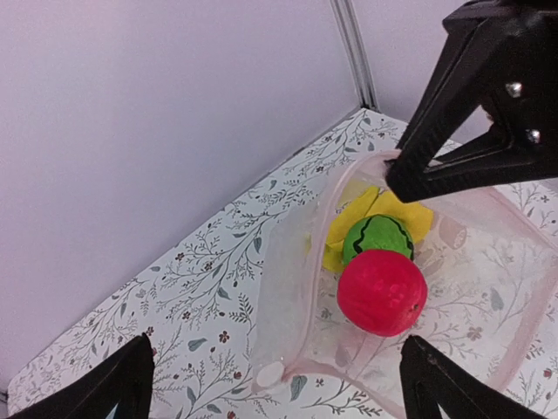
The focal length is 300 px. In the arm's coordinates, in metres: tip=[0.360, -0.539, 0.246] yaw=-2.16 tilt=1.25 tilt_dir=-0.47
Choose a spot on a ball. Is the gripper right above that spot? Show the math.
Ball: pixel (377, 231)
Spot straight below the gripper: (354, 410)
Error right in the image: about 0.054 m
Error up in the image: about 0.154 m
Image right, in the arm's axes = (cos(yaw), sin(yaw)) = (cos(-2.16), sin(-2.16)) = (-0.556, -0.831)
Image up, in the arm's axes = (-sin(yaw), cos(yaw)) = (0.831, -0.556)
Move = error right * image right + error up * image up = 0.054 * (-0.556, -0.831) + 0.154 * (0.831, -0.556) = (0.098, -0.130) m
Target = tip + move = (0.360, -0.539) + (0.098, -0.130) = (0.458, -0.669) m
Distance to move = sqrt(0.098^2 + (-0.130)^2) = 0.163 m
Lined up (within 0.02 m)? 0.163 >= 0.02, so no
